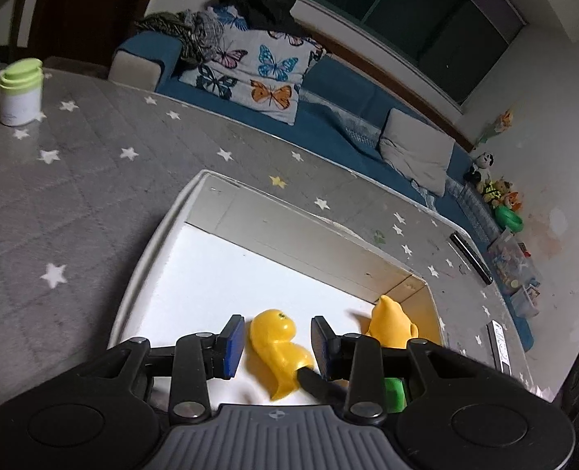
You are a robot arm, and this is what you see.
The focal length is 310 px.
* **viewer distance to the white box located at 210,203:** 10.6 inches.
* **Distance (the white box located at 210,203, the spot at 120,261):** 3.8 inches.
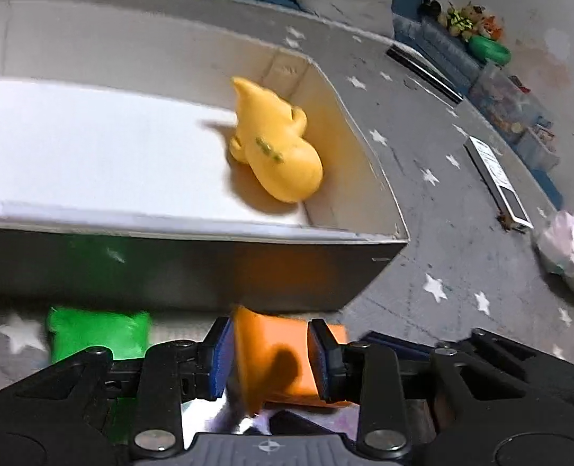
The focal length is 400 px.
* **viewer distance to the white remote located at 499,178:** 18.2 inches.
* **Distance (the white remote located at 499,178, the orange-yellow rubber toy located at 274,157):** 14.5 inches.
